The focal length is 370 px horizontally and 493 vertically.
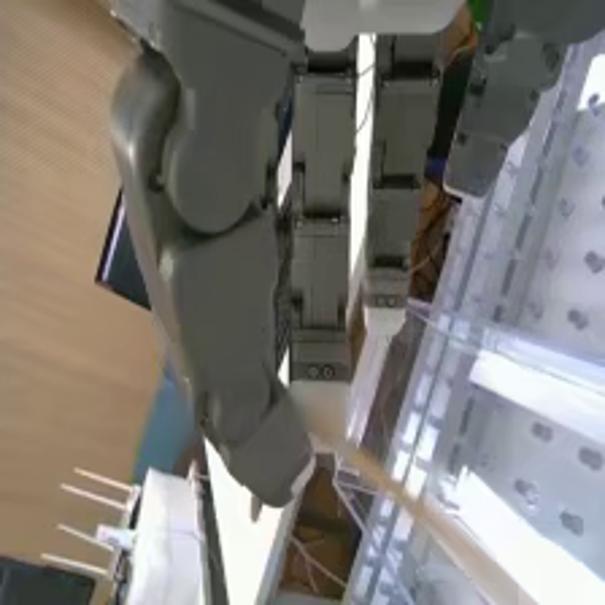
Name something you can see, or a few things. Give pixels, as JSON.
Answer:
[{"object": "clear container", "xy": [541, 360]}, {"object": "beige chopstick", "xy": [433, 519]}]

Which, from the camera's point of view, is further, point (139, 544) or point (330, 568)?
point (330, 568)

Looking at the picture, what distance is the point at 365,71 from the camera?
2.487 ft

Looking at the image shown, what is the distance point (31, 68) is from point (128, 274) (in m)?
1.916

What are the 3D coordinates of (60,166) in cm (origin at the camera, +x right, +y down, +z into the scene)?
(-146.2, -60.5, 218.3)

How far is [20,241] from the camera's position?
2159mm

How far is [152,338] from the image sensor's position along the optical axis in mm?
2427

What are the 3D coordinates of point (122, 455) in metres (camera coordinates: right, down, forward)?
(-1.224, 0.775, 2.452)

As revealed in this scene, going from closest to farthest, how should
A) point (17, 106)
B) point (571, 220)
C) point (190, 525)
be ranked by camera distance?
point (571, 220), point (190, 525), point (17, 106)

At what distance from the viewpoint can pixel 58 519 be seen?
2.387 m

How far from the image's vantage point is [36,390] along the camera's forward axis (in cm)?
227.1

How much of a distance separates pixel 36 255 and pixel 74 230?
0.234 metres

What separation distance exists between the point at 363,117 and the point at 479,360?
22.15 inches

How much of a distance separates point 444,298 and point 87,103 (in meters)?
2.538

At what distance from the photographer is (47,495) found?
2355 mm

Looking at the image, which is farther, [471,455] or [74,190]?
[74,190]

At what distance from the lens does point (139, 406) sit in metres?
2.450

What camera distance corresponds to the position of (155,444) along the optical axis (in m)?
2.319
